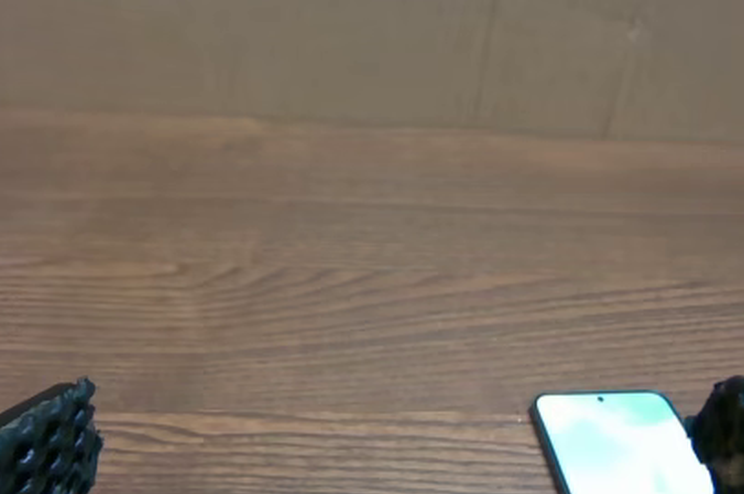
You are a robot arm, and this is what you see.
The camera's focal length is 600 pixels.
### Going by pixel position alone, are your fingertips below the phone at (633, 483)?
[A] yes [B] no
[B]

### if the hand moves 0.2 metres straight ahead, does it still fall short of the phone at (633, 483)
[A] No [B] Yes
[A]

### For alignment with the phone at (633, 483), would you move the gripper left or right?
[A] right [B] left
[A]

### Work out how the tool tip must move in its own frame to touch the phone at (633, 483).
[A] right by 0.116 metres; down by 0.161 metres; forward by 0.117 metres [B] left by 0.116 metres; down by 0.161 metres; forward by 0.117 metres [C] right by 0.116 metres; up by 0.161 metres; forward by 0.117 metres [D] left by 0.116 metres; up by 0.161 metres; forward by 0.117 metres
[A]

